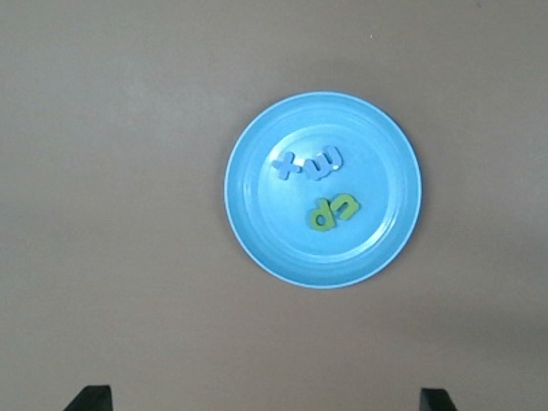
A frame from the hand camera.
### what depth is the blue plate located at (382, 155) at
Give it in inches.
20.9

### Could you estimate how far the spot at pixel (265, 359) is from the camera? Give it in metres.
0.575

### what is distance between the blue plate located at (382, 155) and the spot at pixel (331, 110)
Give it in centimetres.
6.9

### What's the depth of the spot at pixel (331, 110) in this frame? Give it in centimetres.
53.1

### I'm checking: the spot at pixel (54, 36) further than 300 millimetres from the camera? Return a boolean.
true

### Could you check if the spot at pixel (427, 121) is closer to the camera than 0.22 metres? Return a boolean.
false

